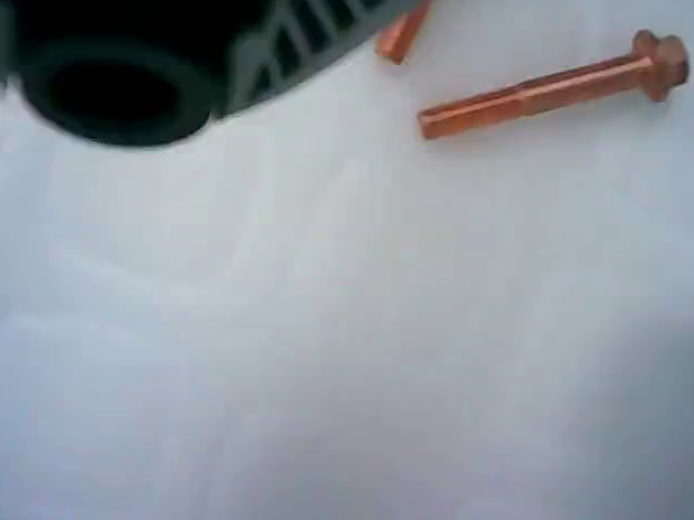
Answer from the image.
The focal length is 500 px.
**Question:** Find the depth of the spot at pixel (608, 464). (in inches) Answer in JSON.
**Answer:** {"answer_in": 11.7}

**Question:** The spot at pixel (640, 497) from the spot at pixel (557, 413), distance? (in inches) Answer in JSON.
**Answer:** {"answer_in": 2.6}

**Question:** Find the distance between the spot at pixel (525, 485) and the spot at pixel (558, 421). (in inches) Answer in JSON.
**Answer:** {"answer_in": 1.6}

